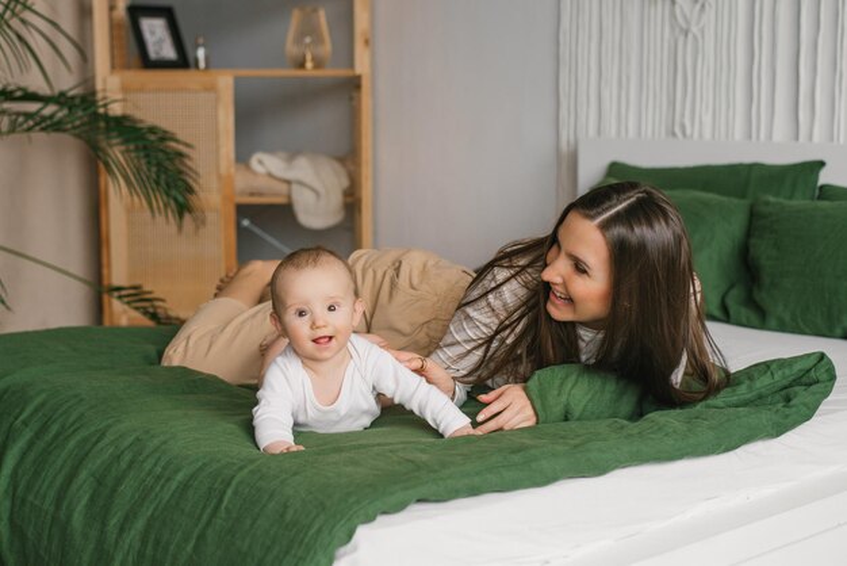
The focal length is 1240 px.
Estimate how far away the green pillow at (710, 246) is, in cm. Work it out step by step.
Endpoints: (682, 190), (725, 321)
Physical span ~ 34.6 cm
Span in pixels = sqrt((725 - 682)**2 + (321 - 190)**2) = 138 px
Distance = focal length * physical span / span in pixels = 1240 * 34.6 / 138 = 310.9 cm
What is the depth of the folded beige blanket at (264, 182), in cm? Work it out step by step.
Endpoints: (234, 183), (289, 184)
Physical span ~ 22.0 cm
Span in pixels = sqrt((289 - 234)**2 + (184 - 183)**2) = 55 px
Distance = focal length * physical span / span in pixels = 1240 * 22.0 / 55 = 496.0 cm
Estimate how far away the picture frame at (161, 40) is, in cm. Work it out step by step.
Endpoints: (147, 4), (165, 68)
Physical span ~ 26.8 cm
Span in pixels = sqrt((165 - 147)**2 + (68 - 4)**2) = 66 px
Distance = focal length * physical span / span in pixels = 1240 * 26.8 / 66 = 503.5 cm
